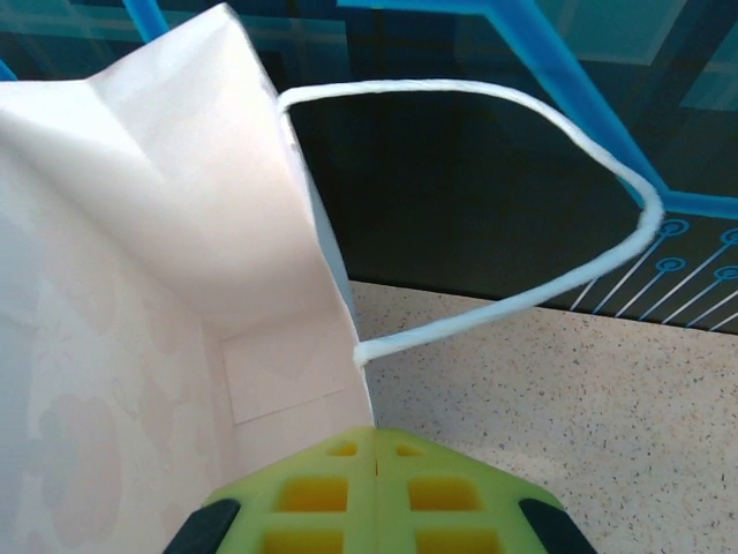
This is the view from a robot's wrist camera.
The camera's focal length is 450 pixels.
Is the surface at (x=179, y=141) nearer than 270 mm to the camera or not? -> Yes.
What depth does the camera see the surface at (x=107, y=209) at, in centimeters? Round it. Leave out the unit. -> 21
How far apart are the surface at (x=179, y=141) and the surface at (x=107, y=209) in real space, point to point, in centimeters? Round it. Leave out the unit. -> 5
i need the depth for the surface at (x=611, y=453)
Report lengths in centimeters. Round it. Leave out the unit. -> 33
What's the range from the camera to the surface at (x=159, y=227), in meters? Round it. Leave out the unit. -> 0.22
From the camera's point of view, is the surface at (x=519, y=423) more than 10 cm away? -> Yes.
